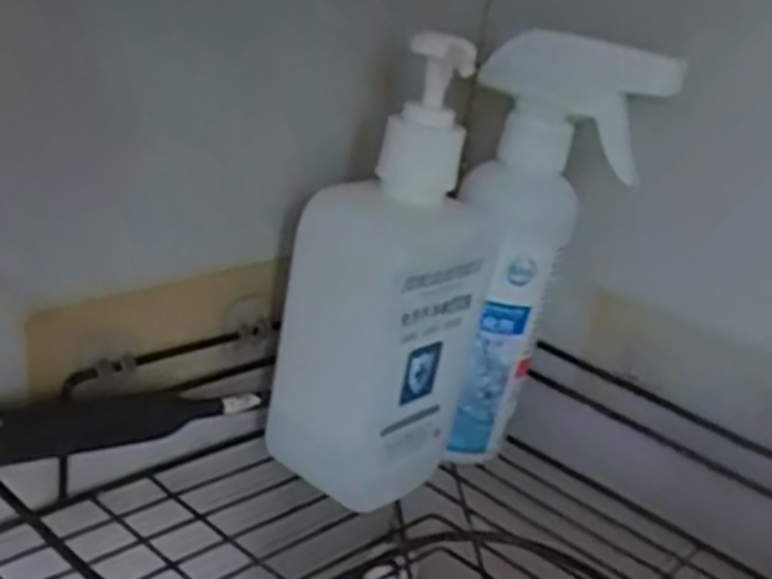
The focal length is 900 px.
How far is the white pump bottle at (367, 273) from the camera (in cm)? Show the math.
Opposite edges: (453, 35), (332, 499)
True size ≈ 20.8 cm
Size in pixels = √((453 - 332)² + (499 - 35)²) = 480 px
Depth = focal length · true size / size in pixels = 900 · 20.8 / 480 = 39.0 cm
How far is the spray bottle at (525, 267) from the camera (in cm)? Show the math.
Opposite edges: (634, 47), (447, 457)
True size ≈ 20.9 cm
Size in pixels = √((634 - 447)² + (457 - 47)²) = 451 px
Depth = focal length · true size / size in pixels = 900 · 20.9 / 451 = 41.7 cm
